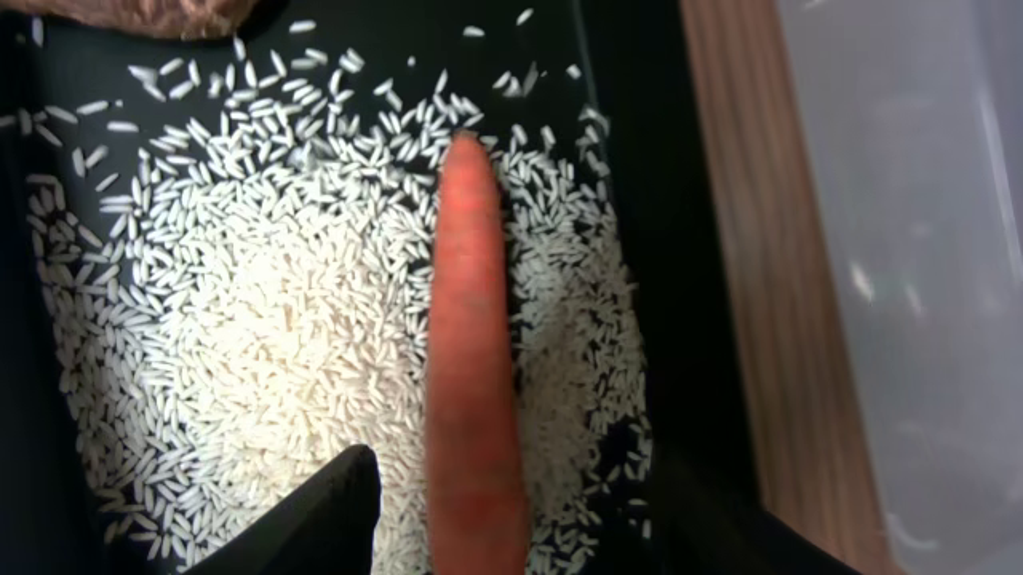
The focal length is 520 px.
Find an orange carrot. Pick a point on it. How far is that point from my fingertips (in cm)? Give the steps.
Where the fingertips would meet: at (509, 472), depth ~ 9.5 cm
Orange carrot: at (477, 510), depth ~ 13.8 cm
Ahead = object depth - fingertip depth = 13.8 - 9.5 = 4.3 cm
Right of the fingertips ~ -0.9 cm
Down from the fingertips ~ 2.5 cm
Distance = sqrt(ahead**2 + right**2 + down**2) = sqrt(4.3**2 + (-0.9)**2 + 2.5**2) = 5.1 cm
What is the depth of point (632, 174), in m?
0.17
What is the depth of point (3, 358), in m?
0.12
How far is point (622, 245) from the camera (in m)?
0.18
